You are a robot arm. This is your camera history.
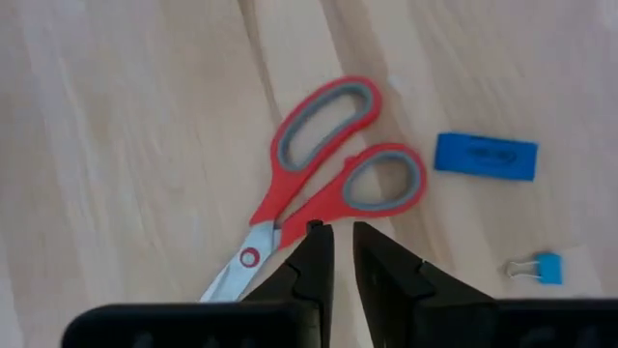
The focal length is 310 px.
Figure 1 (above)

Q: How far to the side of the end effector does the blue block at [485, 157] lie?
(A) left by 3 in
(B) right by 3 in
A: B
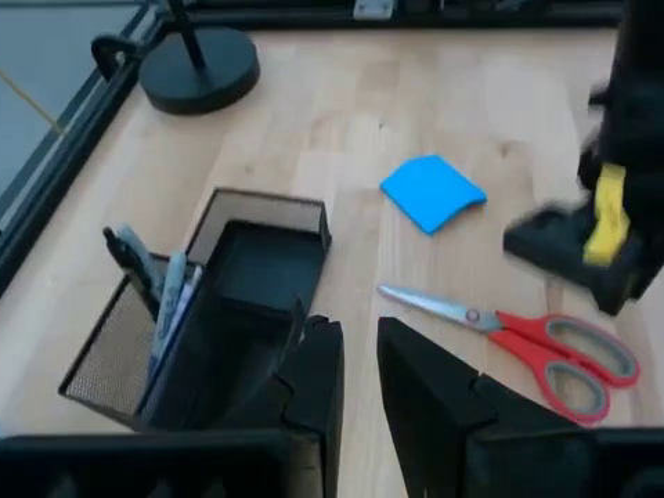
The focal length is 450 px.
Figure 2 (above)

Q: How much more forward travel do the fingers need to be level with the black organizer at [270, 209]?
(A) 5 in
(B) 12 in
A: B
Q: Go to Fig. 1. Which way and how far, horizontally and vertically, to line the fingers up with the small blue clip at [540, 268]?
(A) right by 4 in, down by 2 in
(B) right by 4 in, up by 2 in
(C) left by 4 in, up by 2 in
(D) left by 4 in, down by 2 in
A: A
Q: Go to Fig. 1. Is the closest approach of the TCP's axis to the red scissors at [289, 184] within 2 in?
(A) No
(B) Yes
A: B
